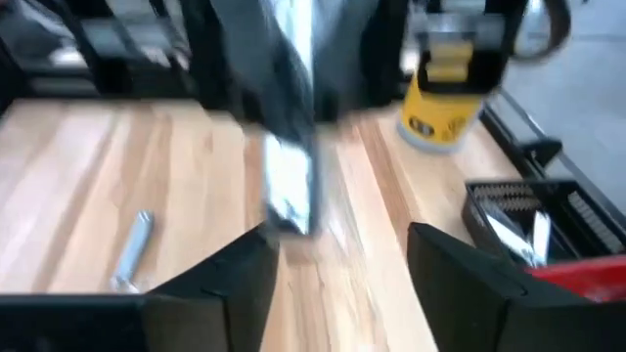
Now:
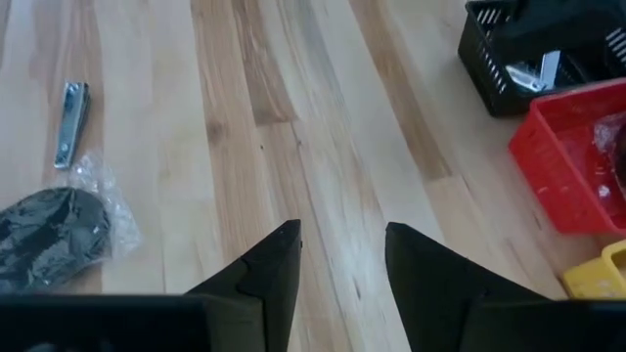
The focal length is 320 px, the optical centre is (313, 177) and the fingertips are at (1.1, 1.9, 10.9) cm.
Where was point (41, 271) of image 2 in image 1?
out of view
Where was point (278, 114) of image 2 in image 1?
[307, 259]
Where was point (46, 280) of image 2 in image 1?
out of view
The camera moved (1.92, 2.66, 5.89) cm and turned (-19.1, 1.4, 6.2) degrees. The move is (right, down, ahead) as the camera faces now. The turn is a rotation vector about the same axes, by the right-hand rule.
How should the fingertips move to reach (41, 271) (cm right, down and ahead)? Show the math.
In image 1: out of view, so can't triangulate
Estimated depth: about 22.0 cm
Right of the camera: about -18.9 cm
Down from the camera: about 6.5 cm
From the fingertips = (right, down, depth) - fingertips = (-18.9, 6.5, 22.0) - (1.1, 1.9, 10.9) = (-20.0, 4.6, 11.1) cm
Would closing now pinch that exact spot? no
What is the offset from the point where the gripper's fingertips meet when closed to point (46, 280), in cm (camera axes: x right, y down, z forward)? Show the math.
In image 1: out of view, so can't triangulate
Estimated depth: about 21.9 cm
Right of the camera: about -18.5 cm
Down from the camera: about 7.1 cm
From the fingertips = (right, down, depth) - fingertips = (-18.5, 7.1, 21.9) - (1.1, 1.9, 10.9) = (-19.6, 5.2, 11.0) cm
Would closing now pinch that exact spot? no
